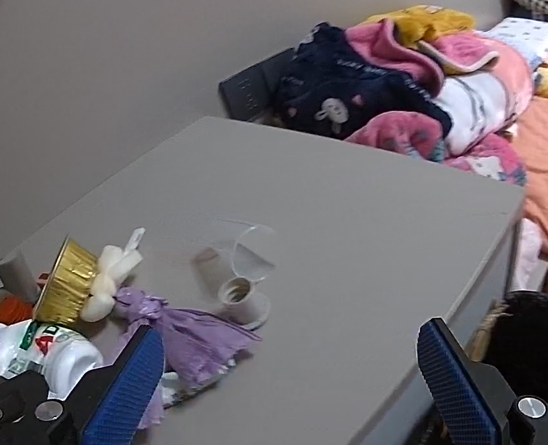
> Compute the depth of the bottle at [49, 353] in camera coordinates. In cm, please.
24.3 centimetres.
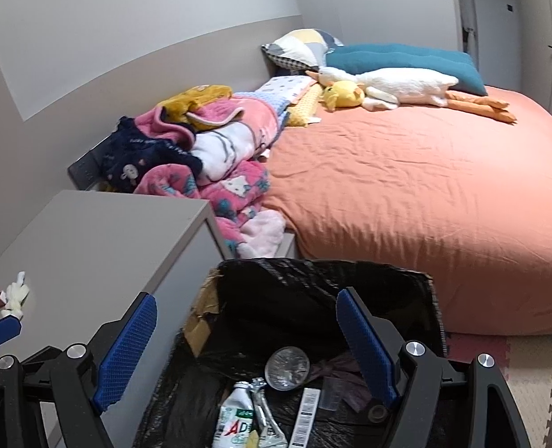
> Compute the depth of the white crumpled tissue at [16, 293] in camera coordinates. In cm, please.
26.6 centimetres.
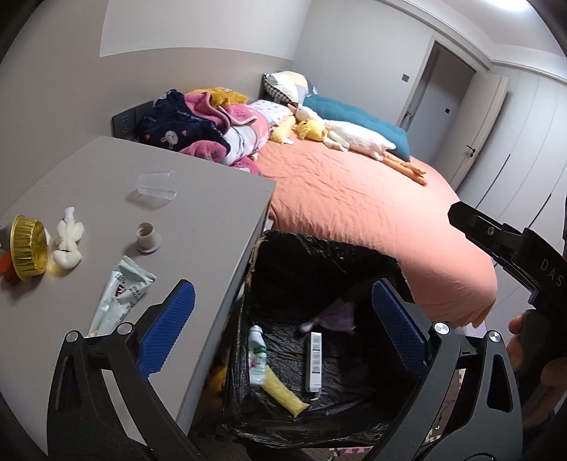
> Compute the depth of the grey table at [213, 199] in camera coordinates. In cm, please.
31.6 centimetres.
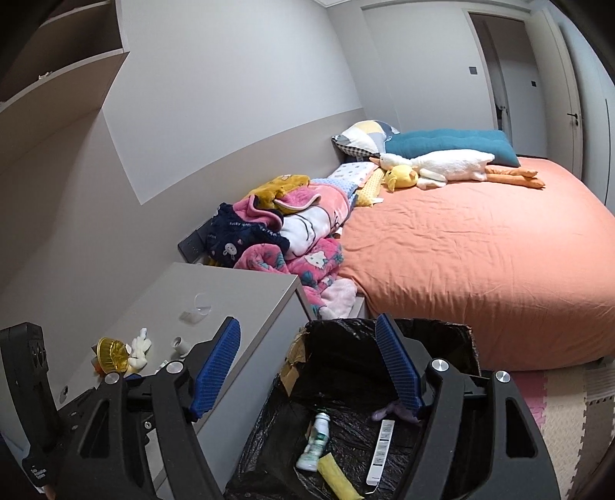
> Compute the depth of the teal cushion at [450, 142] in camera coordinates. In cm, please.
126.8 centimetres.
